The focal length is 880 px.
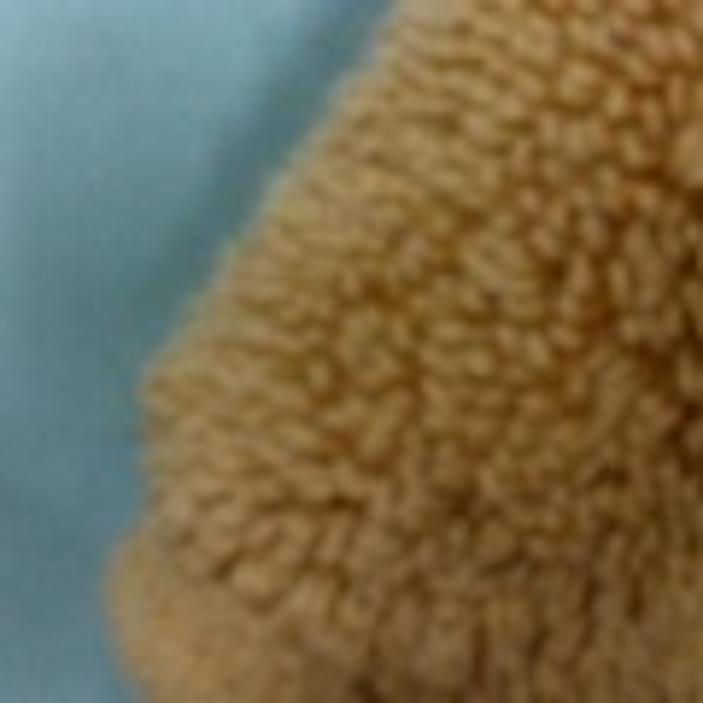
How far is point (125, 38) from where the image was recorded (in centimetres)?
6.2

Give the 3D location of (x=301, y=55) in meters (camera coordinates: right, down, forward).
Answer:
(-0.006, -0.023, 0.064)

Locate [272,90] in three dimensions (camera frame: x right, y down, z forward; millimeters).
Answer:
(-8, -21, 64)

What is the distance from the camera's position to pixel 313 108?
65 millimetres

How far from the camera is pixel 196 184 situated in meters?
0.066

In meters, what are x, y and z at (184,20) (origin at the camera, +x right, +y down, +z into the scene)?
(-0.014, -0.025, 0.062)

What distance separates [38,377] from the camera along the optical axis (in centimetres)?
7.0

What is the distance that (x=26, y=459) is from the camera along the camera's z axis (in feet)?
0.240

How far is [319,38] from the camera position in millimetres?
63

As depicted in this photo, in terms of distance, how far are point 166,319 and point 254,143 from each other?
0.049 feet

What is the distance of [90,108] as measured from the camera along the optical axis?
0.208ft

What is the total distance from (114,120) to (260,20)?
0.013 meters

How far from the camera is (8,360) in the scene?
0.070 meters

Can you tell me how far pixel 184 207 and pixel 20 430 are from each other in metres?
0.023

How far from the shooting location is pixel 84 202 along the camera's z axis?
66 millimetres
